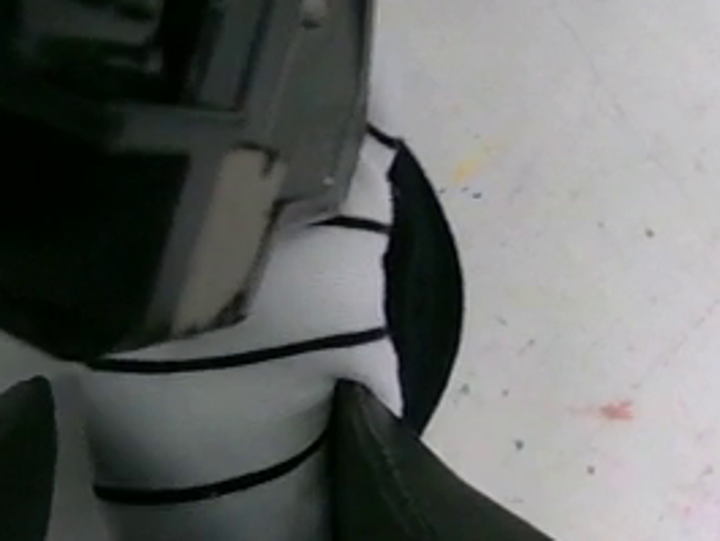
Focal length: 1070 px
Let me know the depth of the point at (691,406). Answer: 18.8 centimeters
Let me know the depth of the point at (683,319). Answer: 18.9 centimeters
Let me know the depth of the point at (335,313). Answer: 13.7 centimeters
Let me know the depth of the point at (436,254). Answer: 17.1 centimeters
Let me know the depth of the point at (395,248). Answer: 16.2 centimeters
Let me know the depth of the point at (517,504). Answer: 17.7 centimeters
